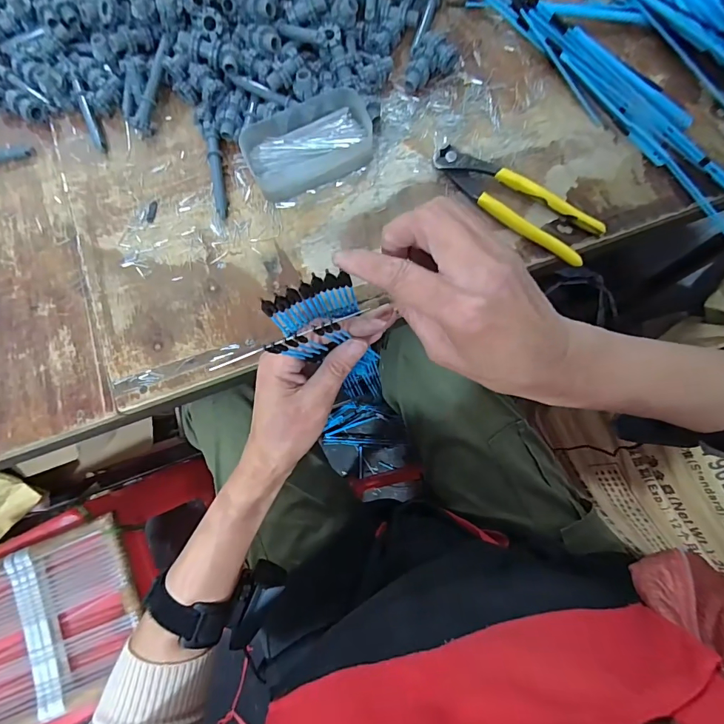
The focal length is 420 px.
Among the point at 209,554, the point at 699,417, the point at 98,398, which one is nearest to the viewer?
the point at 699,417

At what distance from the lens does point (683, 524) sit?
2.482 feet

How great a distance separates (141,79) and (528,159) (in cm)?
39.5

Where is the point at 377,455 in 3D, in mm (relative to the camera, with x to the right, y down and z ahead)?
(41, 251, 1125)

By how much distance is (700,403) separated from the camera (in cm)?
26.7

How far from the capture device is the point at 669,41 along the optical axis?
1.388 ft

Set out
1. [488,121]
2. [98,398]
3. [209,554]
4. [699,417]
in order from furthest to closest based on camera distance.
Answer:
[488,121]
[98,398]
[209,554]
[699,417]

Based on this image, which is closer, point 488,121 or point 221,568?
point 221,568

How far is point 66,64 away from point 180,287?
0.903 feet

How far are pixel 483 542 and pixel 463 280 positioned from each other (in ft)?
1.004

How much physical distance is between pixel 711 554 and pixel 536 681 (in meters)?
0.759

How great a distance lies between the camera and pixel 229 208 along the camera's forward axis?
411mm

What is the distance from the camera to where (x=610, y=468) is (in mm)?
867

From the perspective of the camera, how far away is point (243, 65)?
41.2 centimetres

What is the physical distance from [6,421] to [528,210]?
521 millimetres

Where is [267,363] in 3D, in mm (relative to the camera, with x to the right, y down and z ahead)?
(-66, 1, 292)

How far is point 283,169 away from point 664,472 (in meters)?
0.807

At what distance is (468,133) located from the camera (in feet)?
1.373

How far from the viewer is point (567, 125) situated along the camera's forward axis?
417 millimetres

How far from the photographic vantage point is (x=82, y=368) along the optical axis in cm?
38.7

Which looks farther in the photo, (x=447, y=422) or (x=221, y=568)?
(x=447, y=422)

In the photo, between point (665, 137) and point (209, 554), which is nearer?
point (209, 554)

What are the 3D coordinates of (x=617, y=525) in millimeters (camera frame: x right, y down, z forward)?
(567, 362, 931)
